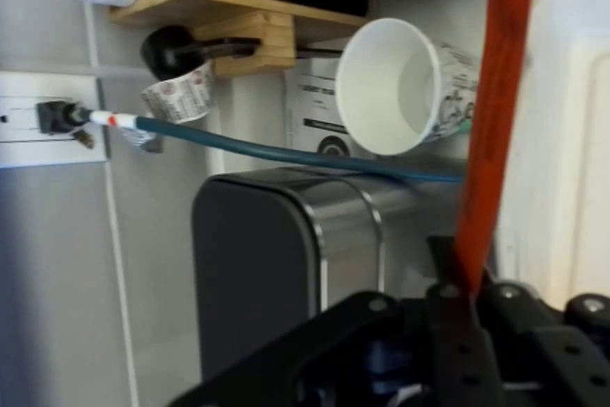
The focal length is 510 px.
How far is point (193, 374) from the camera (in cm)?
53.0
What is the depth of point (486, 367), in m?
0.092
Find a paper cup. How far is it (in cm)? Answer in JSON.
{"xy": [404, 77], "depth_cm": 37.5}
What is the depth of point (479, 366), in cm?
9.2
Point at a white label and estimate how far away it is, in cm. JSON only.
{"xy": [179, 100], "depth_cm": 41.2}
